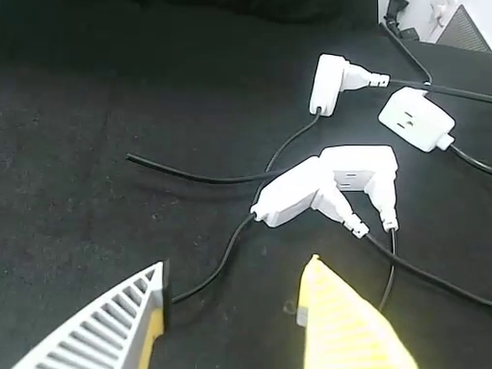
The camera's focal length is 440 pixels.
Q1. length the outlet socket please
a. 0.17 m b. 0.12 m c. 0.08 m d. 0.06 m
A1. d

